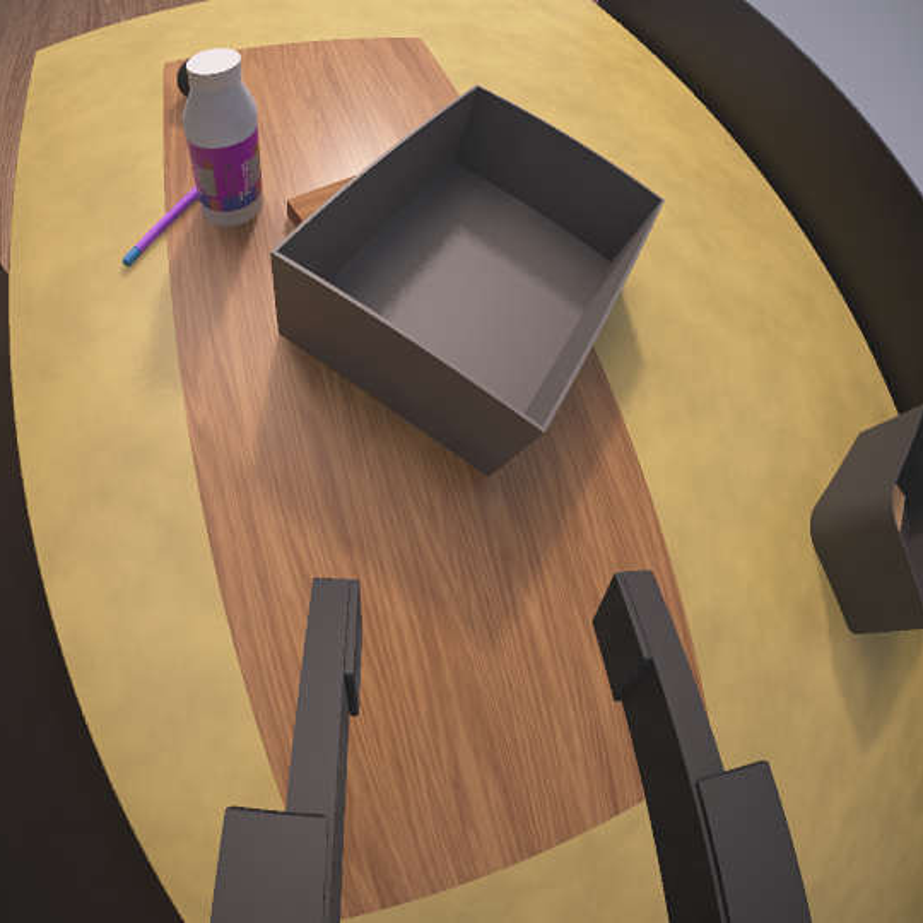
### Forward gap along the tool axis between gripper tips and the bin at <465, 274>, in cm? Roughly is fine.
26 centimetres.

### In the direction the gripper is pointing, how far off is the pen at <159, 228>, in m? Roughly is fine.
0.26 metres.

